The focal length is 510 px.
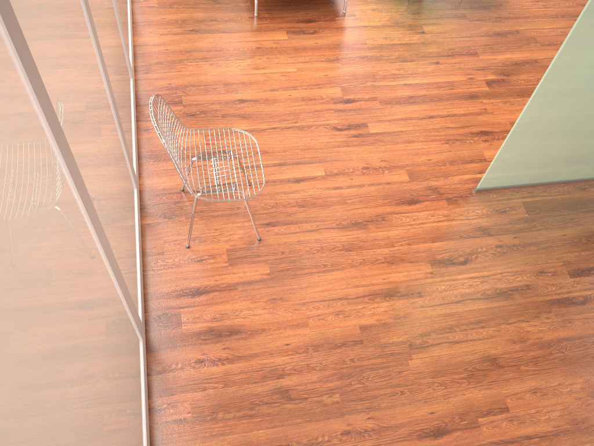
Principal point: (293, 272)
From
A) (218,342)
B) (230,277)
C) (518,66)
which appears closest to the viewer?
(218,342)

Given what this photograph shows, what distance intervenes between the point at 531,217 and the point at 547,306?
26.9 inches

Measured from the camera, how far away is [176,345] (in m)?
2.82

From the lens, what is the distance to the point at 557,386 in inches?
113

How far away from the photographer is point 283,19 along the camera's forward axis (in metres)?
4.37

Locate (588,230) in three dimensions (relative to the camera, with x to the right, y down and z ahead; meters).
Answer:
(2.00, -0.28, 3.47)

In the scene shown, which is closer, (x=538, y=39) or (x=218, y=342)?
(x=218, y=342)

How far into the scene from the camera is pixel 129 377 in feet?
7.25

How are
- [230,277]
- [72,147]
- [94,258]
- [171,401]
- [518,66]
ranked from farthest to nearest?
[518,66], [230,277], [171,401], [94,258], [72,147]

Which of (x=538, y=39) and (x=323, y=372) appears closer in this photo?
(x=323, y=372)

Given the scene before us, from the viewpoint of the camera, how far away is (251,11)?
4393mm

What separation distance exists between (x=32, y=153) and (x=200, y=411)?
1.72 meters

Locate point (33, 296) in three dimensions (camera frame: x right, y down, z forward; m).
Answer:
(-0.58, 0.05, 1.15)

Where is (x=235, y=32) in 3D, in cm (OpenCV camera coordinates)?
(-47, -198, 423)

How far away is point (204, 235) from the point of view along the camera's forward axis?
10.5 feet

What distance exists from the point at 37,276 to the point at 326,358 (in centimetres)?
189

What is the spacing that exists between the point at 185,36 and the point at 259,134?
48.0 inches

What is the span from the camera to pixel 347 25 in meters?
4.40

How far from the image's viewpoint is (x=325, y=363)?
9.30 feet

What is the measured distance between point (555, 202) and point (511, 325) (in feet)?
3.57

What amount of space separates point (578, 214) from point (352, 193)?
157cm

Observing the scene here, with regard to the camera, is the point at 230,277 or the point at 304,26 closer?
the point at 230,277

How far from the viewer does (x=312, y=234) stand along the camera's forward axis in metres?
3.27
